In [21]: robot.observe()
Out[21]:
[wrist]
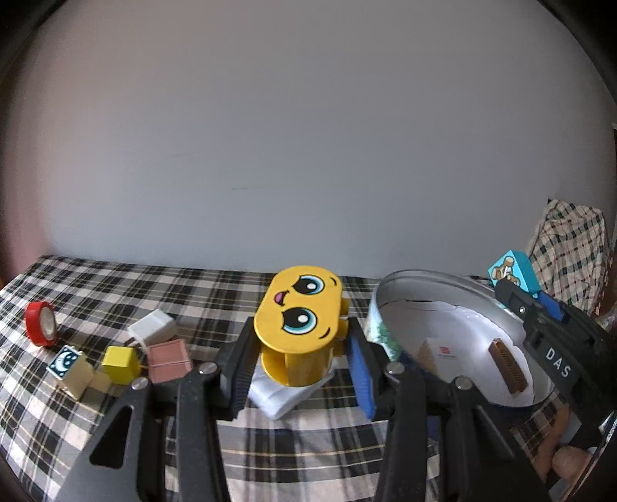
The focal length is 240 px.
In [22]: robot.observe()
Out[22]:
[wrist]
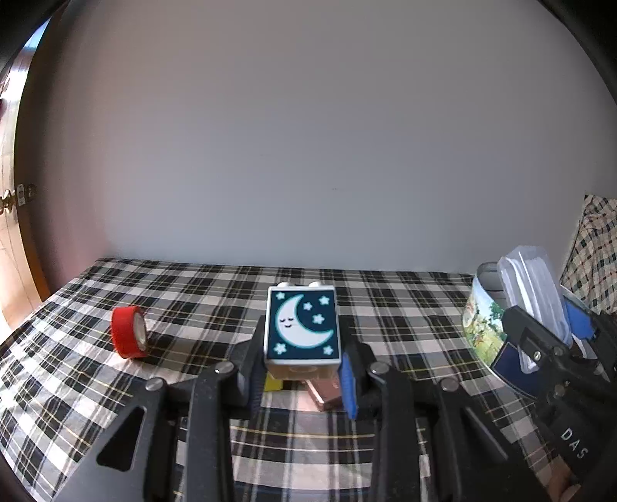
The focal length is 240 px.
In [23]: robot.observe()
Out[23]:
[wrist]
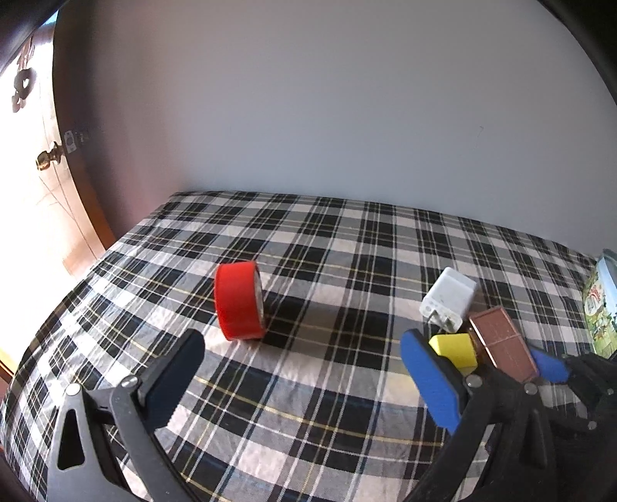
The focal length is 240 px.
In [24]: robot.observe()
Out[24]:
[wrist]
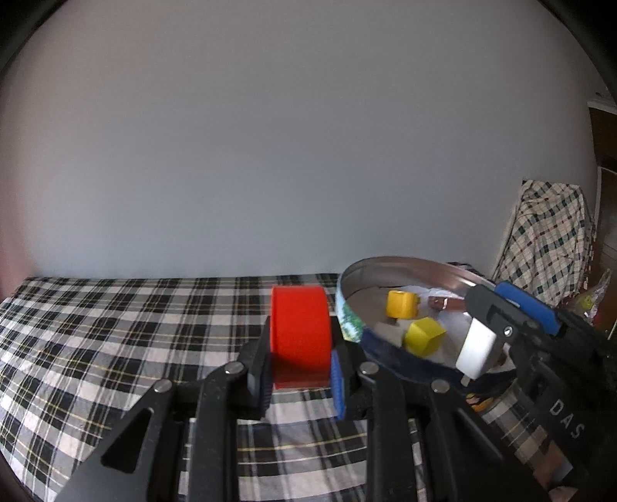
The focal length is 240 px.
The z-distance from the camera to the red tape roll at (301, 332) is nine centimetres.
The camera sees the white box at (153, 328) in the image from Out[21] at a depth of twenty-one centimetres.
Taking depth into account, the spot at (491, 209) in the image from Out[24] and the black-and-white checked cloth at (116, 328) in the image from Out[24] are eighty-two centimetres apart.
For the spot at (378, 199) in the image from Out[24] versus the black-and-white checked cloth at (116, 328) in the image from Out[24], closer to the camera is the black-and-white checked cloth at (116, 328) in the image from Out[24].
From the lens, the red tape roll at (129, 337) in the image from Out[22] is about seventeen centimetres away.
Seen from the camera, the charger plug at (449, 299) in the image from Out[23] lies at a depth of fifteen centimetres.
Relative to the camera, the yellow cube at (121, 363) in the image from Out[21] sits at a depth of fifteen centimetres.
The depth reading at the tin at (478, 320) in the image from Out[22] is twenty-one centimetres.
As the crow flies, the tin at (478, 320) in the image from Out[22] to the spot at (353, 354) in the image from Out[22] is twenty-three centimetres.
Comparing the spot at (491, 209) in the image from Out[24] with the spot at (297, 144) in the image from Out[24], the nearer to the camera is the spot at (297, 144) in the image from Out[24].
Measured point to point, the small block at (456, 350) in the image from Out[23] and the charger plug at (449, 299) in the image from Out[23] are five centimetres apart.
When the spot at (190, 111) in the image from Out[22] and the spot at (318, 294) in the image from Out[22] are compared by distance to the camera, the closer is the spot at (318, 294) in the image from Out[22].
